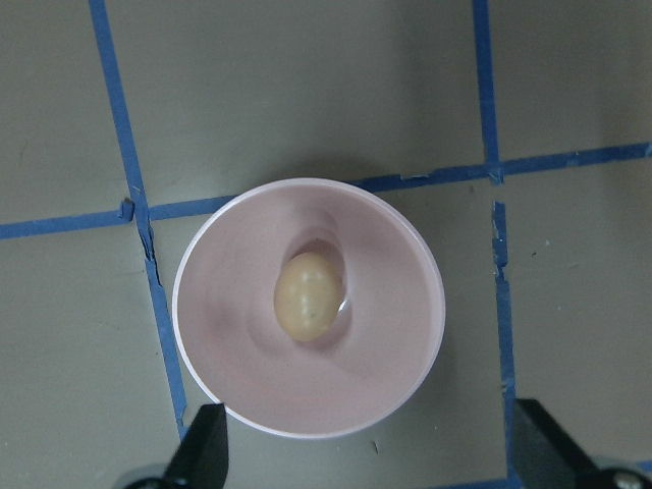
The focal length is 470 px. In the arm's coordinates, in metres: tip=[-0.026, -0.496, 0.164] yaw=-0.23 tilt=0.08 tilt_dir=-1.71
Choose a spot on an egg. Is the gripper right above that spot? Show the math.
Egg: at (309, 292)
Going straight down, the gripper lands at: (345, 287)
Gap right in the picture ~ -0.024 m
Gap up in the picture ~ 0.005 m
Picture right, in the arm's axes = (cos(yaw), sin(yaw)) = (cos(-0.23), sin(-0.23)) = (0.974, -0.228)
Picture up, in the arm's axes = (-sin(yaw), cos(yaw)) = (0.228, 0.974)
Move = gap right * picture right + gap up * picture up = -0.024 * (0.974, -0.228) + 0.005 * (0.228, 0.974) = (-0.022, 0.010) m
Goal = tip + move = (-0.026, -0.496) + (-0.022, 0.010) = (-0.048, -0.486) m
Length of the move = sqrt((-0.022)**2 + 0.010**2) = 0.024 m
Lined up (within 0.02 m)? 0.024 >= 0.02, so no
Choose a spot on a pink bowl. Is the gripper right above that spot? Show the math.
Pink bowl: at (329, 386)
Going straight down, the gripper lands at: (345, 287)
Gap right in the picture ~ -0.012 m
Gap up in the picture ~ -0.059 m
Picture right, in the arm's axes = (cos(yaw), sin(yaw)) = (cos(-0.23), sin(-0.23)) = (0.974, -0.228)
Picture up, in the arm's axes = (-sin(yaw), cos(yaw)) = (0.228, 0.974)
Move = gap right * picture right + gap up * picture up = -0.012 * (0.974, -0.228) + (-0.059) * (0.228, 0.974) = (-0.025, -0.055) m
Goal = tip + move = (-0.026, -0.496) + (-0.025, -0.055) = (-0.051, -0.551) m
Length of the move = sqrt((-0.025)**2 + (-0.055)**2) = 0.060 m
Lined up (within 0.02 m)? 0.060 >= 0.02, so no
